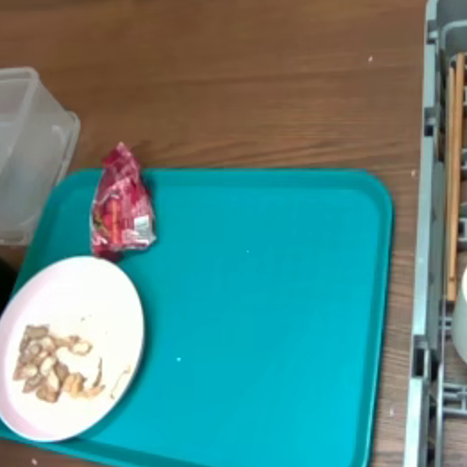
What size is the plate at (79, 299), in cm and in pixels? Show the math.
Real span ≈ 18.5 cm
Opposite edges: (19, 434), (113, 265)
Span in the image = √((113 - 19)² + (434 - 265)²) = 193 px
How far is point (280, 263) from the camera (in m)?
0.571
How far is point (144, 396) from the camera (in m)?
0.554
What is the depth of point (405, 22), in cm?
66.2
